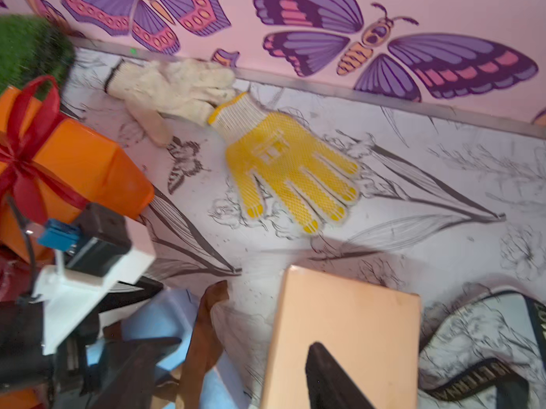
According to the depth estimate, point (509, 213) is 38.5cm from the camera.
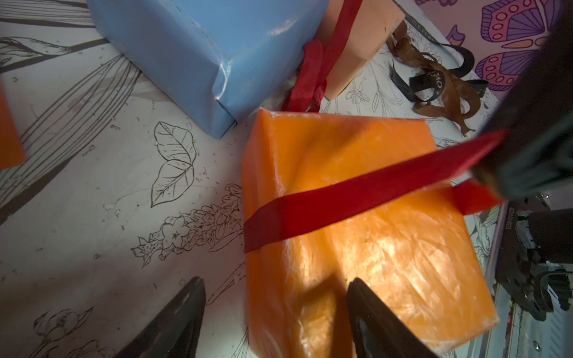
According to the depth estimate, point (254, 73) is 13.4cm from the camera.
